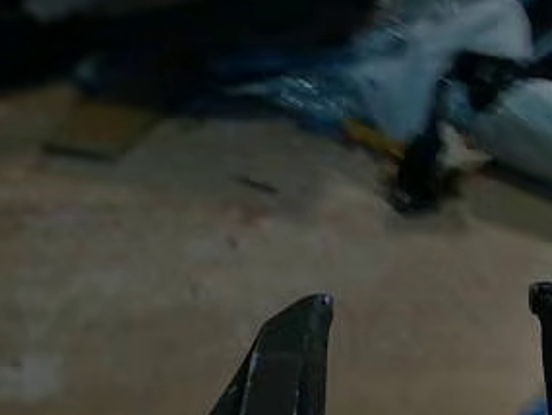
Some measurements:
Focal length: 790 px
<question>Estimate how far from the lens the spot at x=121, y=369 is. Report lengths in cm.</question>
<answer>25.0</answer>
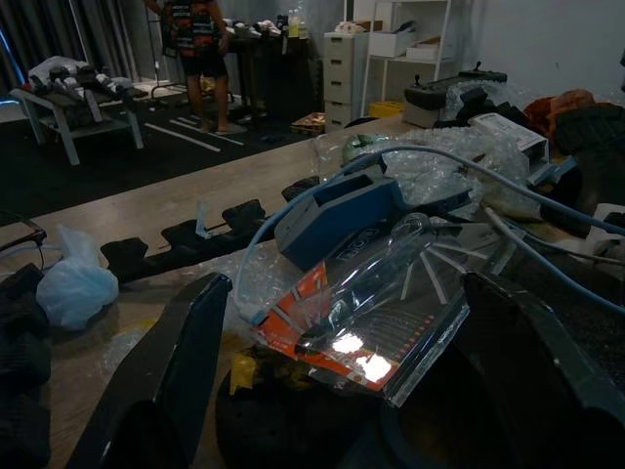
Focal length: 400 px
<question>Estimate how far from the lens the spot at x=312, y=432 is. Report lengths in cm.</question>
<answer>19.5</answer>
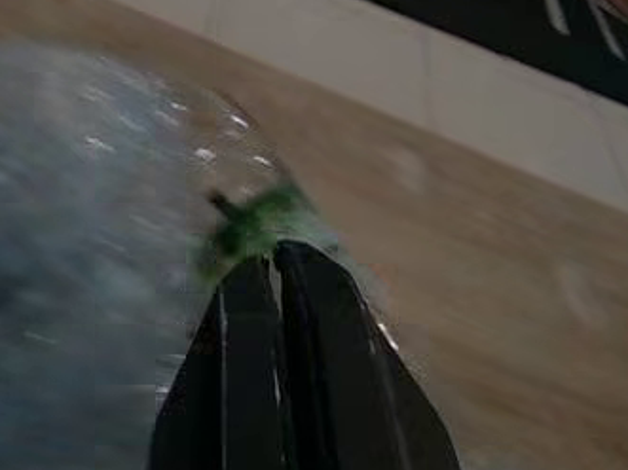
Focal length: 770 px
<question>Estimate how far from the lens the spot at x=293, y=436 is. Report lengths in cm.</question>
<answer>7.7</answer>
